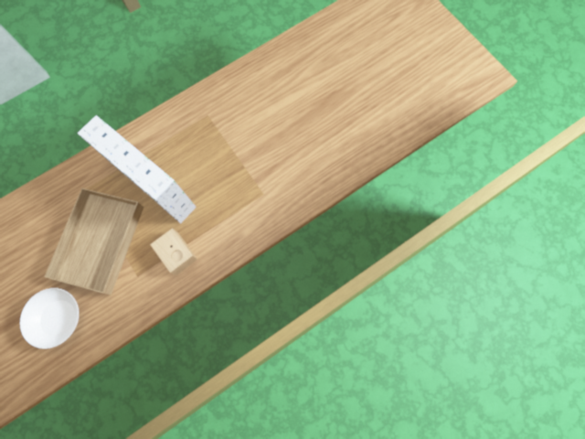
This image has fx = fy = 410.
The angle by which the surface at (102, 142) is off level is 0°.
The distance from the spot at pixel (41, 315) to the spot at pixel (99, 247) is 8.1 inches.
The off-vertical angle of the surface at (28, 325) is 35°.
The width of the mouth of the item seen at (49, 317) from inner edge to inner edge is 5.3 inches.
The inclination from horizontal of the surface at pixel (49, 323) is 0°.
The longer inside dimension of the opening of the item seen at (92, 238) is 9.1 inches.
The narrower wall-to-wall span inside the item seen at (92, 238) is 5.9 inches.
